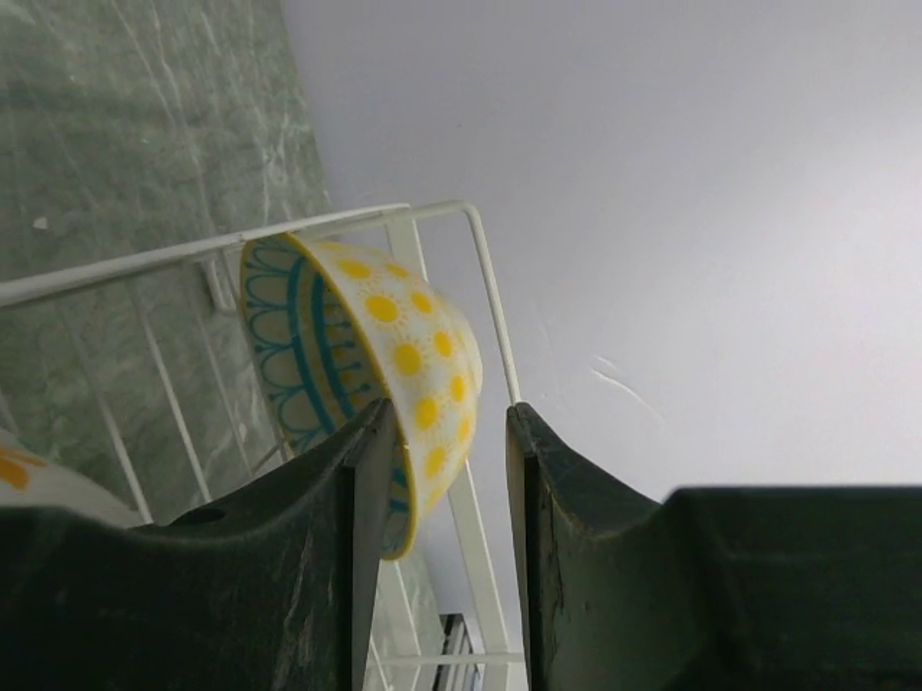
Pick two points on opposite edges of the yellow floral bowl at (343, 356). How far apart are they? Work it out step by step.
True size ≈ 9.7 cm
Opposite edges: (257, 240), (455, 474)
Size in the image = √((455 - 257)² + (474 - 240)²) = 307 px
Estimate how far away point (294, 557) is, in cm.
7.2
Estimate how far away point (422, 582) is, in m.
0.530
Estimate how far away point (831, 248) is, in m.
0.455
